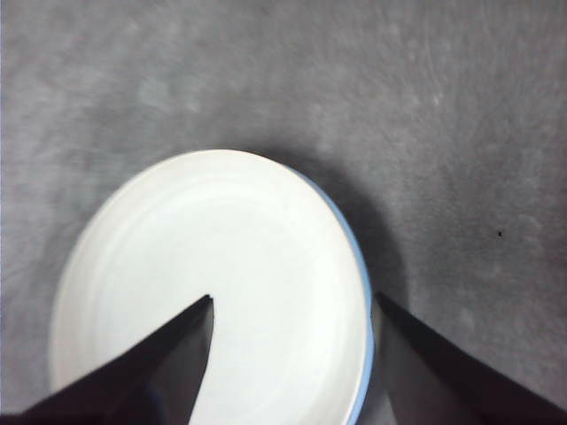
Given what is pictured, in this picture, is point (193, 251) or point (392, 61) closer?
point (392, 61)

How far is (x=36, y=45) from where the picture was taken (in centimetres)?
47.7

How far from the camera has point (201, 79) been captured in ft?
1.055

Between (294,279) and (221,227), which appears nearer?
(294,279)

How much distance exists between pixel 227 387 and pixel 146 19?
336 mm

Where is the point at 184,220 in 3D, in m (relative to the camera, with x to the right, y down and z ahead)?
(-0.073, 0.006, 0.274)

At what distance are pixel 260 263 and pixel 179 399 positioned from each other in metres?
0.145

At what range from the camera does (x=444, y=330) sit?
7.49 inches

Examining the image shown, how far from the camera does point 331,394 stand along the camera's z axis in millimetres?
196

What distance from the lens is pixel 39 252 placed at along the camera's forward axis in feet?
1.175

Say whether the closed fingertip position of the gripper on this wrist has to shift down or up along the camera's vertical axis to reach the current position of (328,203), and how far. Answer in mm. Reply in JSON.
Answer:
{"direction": "up", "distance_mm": 34}

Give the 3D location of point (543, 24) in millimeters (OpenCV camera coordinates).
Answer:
(131, -97, 207)

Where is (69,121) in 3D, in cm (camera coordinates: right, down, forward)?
(-21.7, -8.8, 39.5)

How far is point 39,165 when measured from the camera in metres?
0.399

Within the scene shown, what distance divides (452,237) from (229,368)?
14.2 cm

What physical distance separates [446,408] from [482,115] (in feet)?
0.573

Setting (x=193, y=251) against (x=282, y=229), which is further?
(x=193, y=251)

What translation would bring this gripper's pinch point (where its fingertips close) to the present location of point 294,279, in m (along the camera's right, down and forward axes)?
(0.001, 0.009, 0.103)

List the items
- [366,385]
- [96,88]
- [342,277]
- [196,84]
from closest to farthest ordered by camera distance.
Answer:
[366,385] < [342,277] < [196,84] < [96,88]

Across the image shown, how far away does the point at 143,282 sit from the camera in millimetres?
282

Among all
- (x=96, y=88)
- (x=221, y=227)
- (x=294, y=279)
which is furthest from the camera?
(x=96, y=88)

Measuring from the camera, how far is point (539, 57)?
20.4 cm

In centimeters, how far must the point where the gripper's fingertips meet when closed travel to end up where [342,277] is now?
8.5

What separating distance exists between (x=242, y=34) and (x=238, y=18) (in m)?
0.017

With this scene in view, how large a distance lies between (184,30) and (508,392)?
36.0 cm

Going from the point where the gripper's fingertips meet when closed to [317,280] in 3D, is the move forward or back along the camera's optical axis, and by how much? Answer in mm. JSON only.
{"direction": "forward", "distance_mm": 95}

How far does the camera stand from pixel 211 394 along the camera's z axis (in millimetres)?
232
